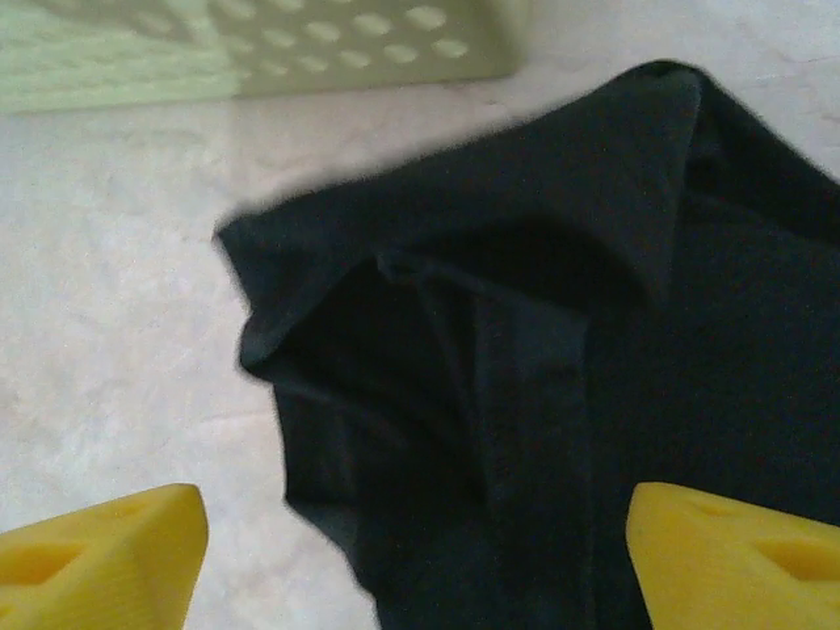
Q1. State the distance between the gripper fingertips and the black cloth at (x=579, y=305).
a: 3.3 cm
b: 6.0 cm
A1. b

